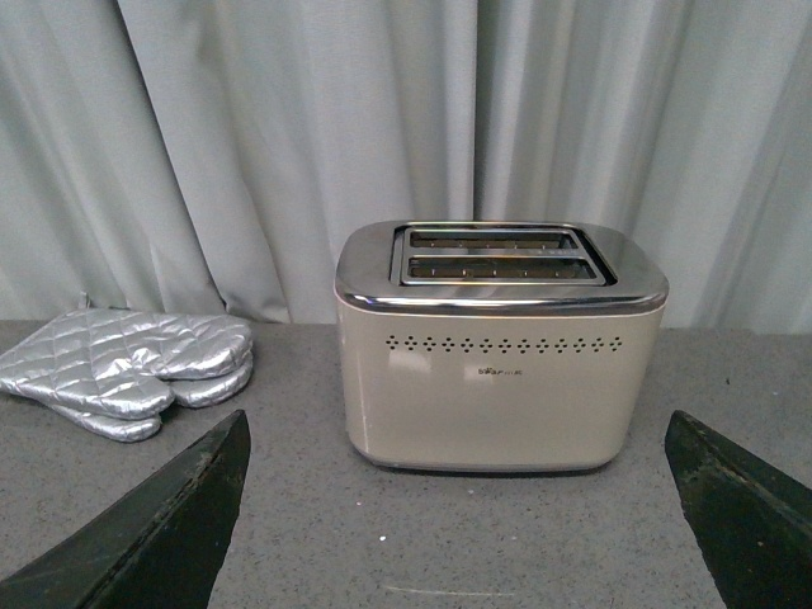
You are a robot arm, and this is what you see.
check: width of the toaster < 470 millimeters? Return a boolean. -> True
